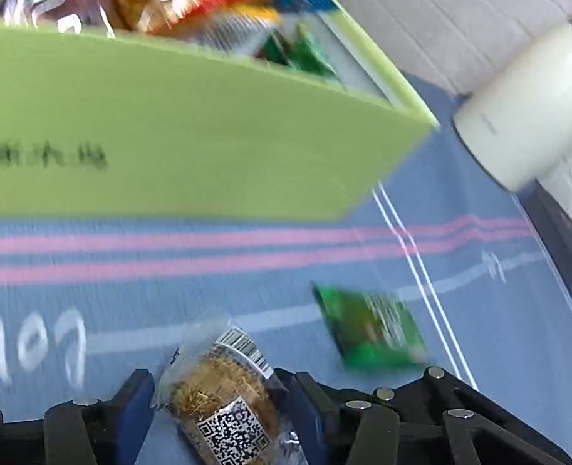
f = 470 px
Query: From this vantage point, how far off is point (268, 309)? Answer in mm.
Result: 218 mm
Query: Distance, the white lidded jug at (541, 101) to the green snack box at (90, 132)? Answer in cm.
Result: 50.3 cm
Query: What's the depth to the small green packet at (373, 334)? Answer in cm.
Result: 21.0 cm
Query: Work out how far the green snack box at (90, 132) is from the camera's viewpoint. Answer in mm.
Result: 150 mm
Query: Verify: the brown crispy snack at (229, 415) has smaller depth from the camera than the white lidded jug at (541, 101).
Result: Yes
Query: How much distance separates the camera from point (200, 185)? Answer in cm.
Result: 20.1 cm
